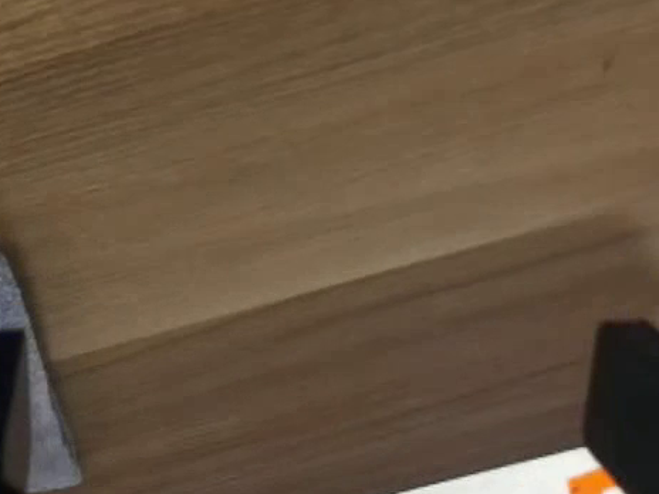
Q1. please estimate depth for pixel <24, 291>
A1. approx. 22.1 inches

Q2. Seen from the camera, which is farther off, pixel <604, 256> or the table seen at <252, 94>?
A2. pixel <604, 256>

Q3. Please tell me the depth of pixel <321, 222> as seen from the camera.
A3. approx. 22.6 inches

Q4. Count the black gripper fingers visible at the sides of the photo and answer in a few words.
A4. two fingers

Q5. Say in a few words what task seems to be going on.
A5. unclear, no task evident

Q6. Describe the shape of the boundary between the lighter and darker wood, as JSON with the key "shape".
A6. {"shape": "straight line"}

